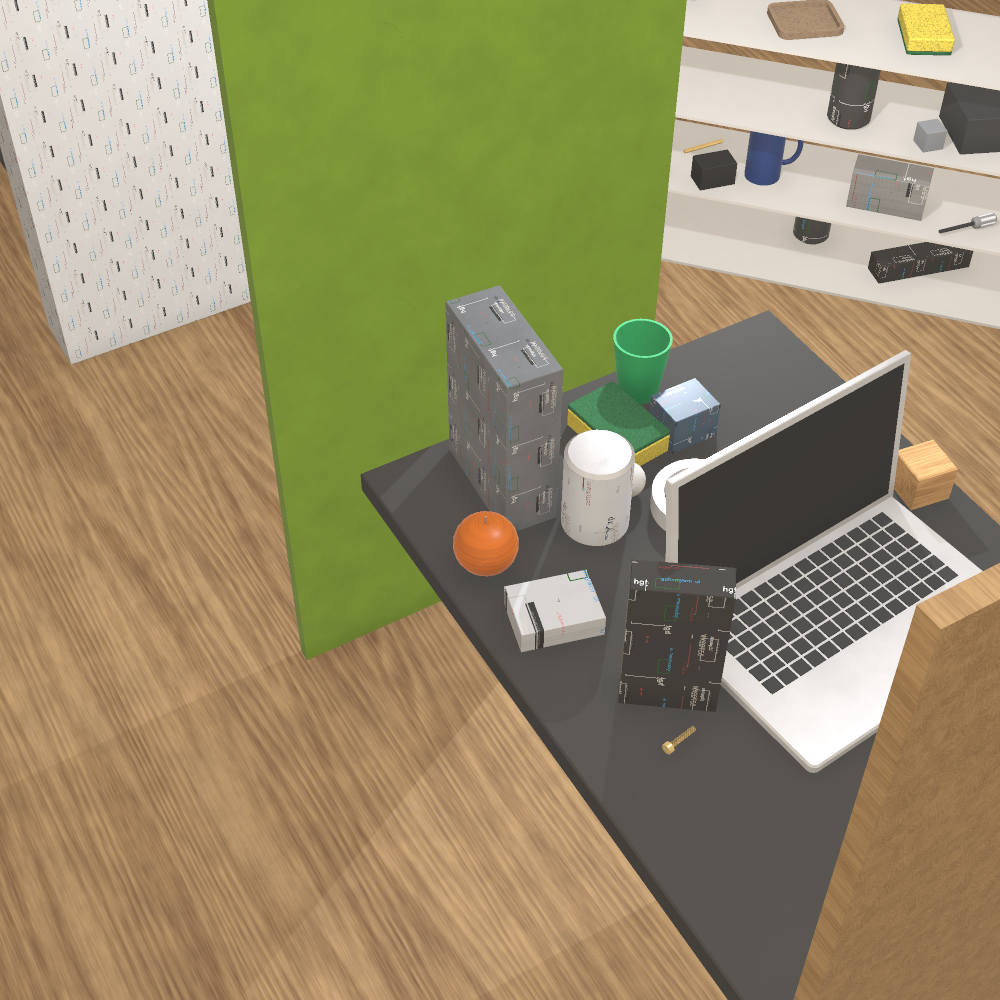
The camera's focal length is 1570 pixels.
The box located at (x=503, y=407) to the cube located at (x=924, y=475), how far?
approximately 0.48 m
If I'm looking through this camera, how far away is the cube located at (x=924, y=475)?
approximately 1.70 m
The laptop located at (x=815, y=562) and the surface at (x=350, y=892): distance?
approximately 0.82 m
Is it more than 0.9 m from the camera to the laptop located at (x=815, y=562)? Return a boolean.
true
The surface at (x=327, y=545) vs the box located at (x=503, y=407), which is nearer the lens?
the box located at (x=503, y=407)
